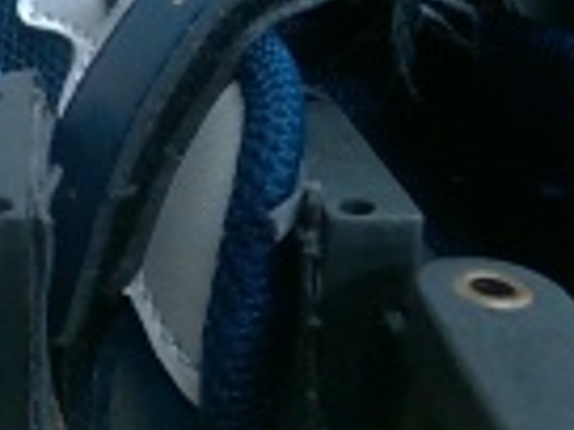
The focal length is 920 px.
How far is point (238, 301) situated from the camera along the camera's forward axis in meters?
0.084

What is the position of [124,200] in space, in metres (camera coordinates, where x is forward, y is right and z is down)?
(0.084, -0.015, -0.001)

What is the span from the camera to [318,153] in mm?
91

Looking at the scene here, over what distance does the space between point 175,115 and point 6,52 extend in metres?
0.049

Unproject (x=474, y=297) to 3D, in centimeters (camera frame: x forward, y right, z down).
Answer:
(7.8, 1.4, 0.6)

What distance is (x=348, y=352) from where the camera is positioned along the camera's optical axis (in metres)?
0.085

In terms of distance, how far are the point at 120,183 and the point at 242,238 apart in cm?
1.2

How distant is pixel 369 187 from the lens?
85 mm

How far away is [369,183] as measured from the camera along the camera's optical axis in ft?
0.284

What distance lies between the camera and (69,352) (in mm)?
88

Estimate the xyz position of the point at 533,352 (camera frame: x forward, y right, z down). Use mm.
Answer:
(72, 17, 10)

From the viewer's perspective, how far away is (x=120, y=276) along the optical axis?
8.7cm

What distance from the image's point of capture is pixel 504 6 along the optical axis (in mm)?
105

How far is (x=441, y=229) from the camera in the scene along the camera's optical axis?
12.5 cm

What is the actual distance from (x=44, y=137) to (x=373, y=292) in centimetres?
3.9
